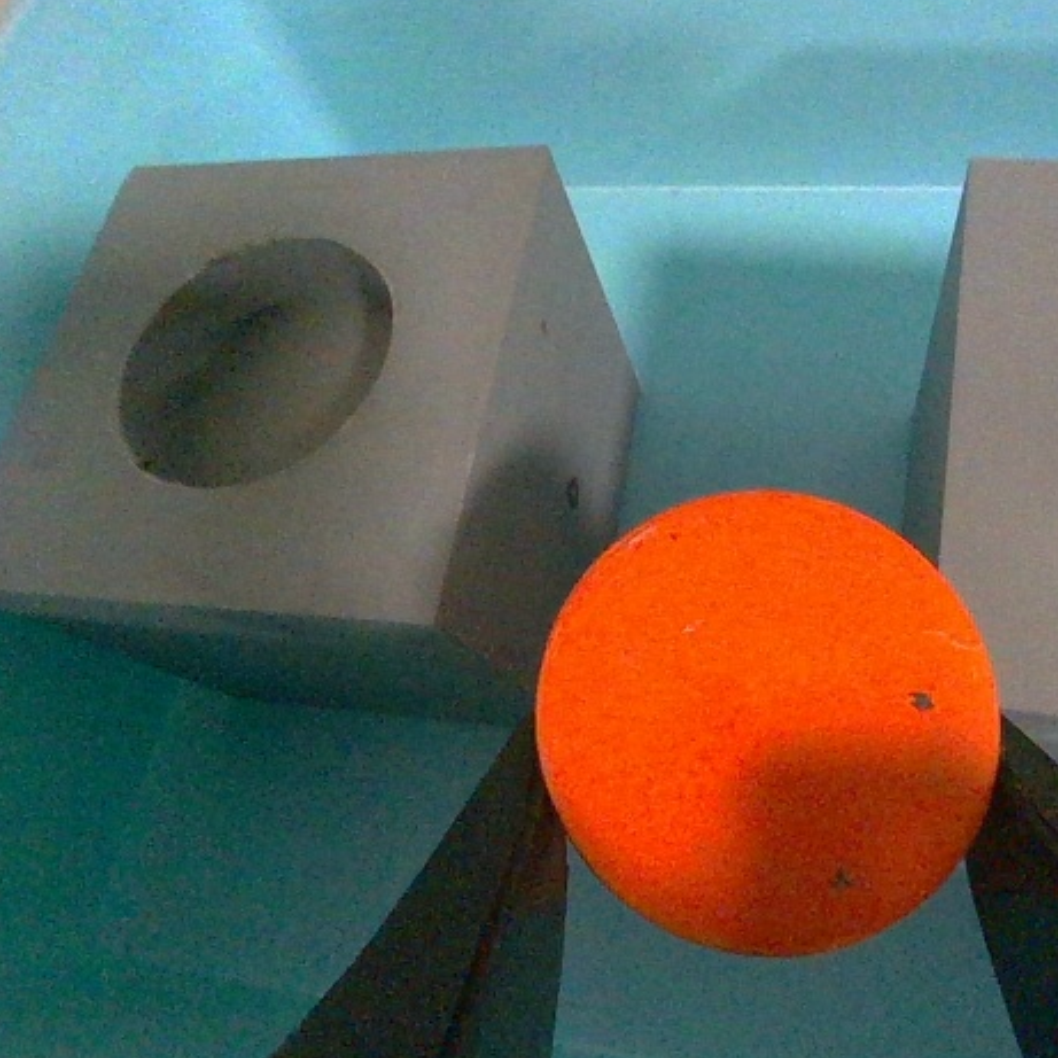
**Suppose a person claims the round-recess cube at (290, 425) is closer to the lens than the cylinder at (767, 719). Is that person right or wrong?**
Wrong.

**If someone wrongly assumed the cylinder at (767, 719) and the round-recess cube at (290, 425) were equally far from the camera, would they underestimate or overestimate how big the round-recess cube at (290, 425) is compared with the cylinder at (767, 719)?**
Underestimate.

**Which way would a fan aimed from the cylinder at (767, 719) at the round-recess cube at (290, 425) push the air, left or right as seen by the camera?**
Left.

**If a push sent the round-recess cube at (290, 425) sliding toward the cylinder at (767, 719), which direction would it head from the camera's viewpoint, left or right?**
Right.

